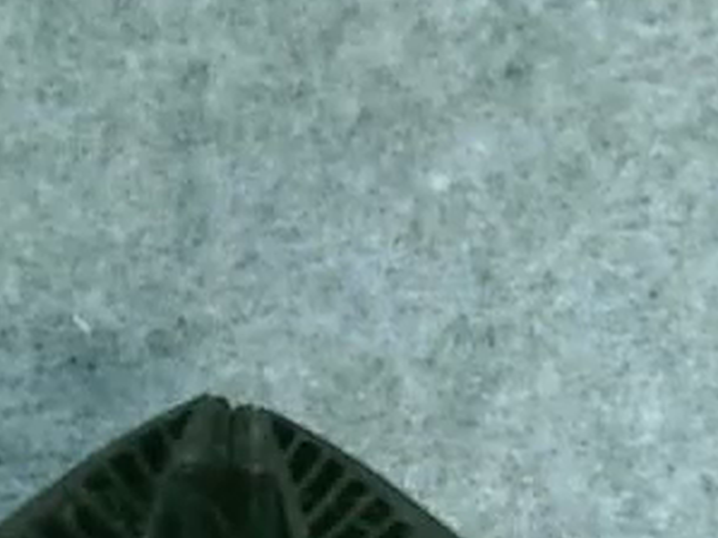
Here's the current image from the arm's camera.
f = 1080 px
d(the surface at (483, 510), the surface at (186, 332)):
4.5 cm
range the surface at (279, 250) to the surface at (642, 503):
5.8 cm
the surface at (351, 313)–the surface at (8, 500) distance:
4.9 cm
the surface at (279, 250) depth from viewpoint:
13.9 cm
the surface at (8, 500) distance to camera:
13.3 cm
